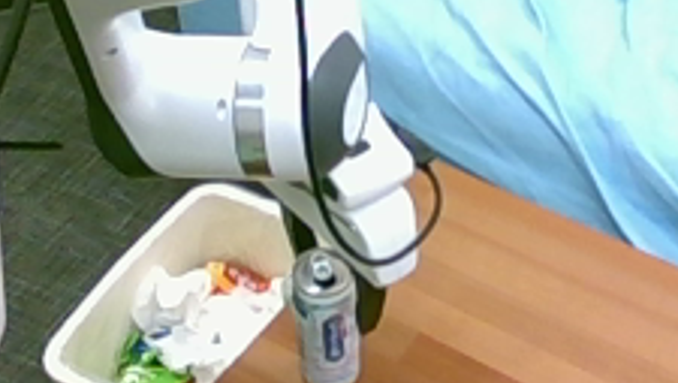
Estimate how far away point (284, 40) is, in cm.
78.5
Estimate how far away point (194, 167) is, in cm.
80.1
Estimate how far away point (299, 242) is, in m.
1.050
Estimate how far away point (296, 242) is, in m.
1.056
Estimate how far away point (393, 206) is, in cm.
89.7
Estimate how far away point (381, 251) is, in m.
0.903
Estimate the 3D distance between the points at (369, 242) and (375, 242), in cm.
0.4
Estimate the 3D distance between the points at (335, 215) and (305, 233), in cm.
11.7
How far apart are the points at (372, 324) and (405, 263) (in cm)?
11.6
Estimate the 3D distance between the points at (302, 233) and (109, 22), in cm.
40.4
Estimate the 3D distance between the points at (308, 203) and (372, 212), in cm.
9.7
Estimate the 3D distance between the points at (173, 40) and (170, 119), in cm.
5.9
